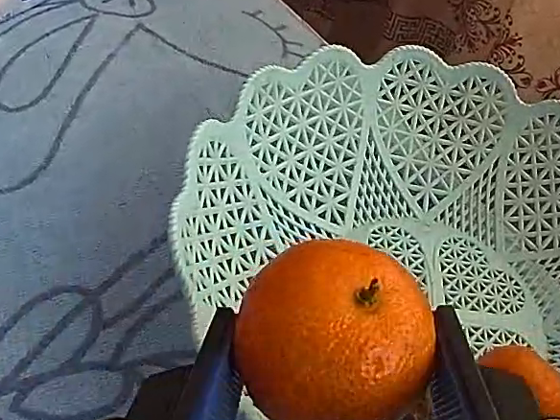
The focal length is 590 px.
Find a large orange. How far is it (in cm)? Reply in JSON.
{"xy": [332, 328], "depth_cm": 9.6}
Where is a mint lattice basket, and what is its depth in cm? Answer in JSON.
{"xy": [519, 220], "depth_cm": 27.6}
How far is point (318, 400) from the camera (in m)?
0.093
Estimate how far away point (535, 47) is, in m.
0.628
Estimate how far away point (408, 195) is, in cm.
27.6
